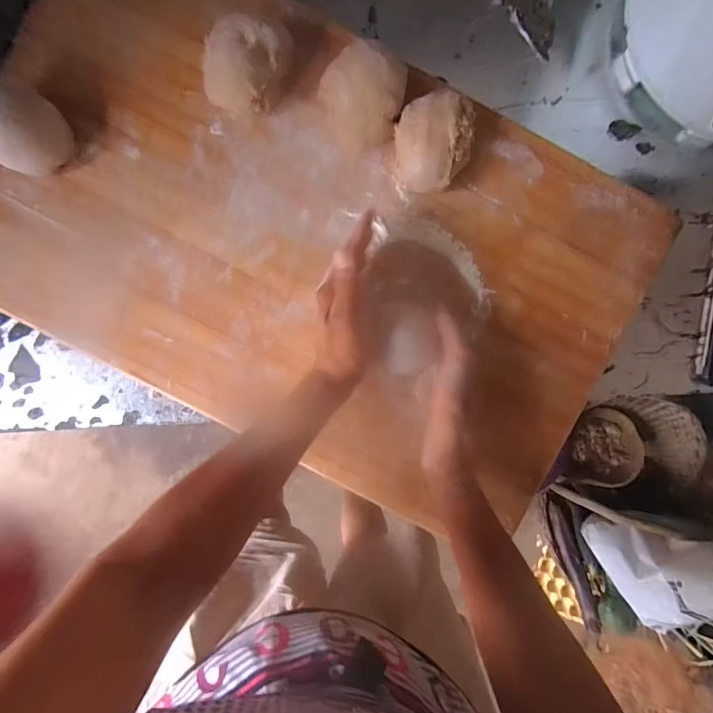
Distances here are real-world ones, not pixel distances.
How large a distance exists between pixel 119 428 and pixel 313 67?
3.868 ft

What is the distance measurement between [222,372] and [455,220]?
283 millimetres

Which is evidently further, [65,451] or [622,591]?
[65,451]

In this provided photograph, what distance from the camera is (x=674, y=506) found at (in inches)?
45.81

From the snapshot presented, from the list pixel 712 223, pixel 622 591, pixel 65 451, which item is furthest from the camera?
pixel 65 451

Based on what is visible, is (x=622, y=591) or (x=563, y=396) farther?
(x=622, y=591)

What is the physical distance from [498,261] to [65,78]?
18.11 inches

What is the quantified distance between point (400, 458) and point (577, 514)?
95.1cm

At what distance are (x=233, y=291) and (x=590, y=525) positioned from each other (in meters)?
1.132

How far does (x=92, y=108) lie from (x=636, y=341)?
1.991 feet

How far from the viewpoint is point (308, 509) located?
132.3 cm

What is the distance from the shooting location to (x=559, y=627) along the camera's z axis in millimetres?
310

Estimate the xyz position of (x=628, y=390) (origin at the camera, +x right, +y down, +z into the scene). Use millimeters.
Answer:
(299, 38, 439)

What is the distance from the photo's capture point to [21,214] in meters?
0.397

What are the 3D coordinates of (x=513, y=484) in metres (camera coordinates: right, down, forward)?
(0.162, 0.131, 0.412)

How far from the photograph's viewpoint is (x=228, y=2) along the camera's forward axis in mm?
393

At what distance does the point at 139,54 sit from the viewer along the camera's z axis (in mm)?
390

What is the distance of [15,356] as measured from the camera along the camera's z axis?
0.432 meters

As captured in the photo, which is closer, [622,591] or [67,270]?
[67,270]

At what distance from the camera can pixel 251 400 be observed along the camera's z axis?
1.353 feet

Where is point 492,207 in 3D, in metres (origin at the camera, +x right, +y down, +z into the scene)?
(0.135, -0.148, 0.397)

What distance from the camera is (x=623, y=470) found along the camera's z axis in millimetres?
1120

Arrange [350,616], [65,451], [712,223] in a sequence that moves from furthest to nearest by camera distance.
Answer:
1. [65,451]
2. [712,223]
3. [350,616]
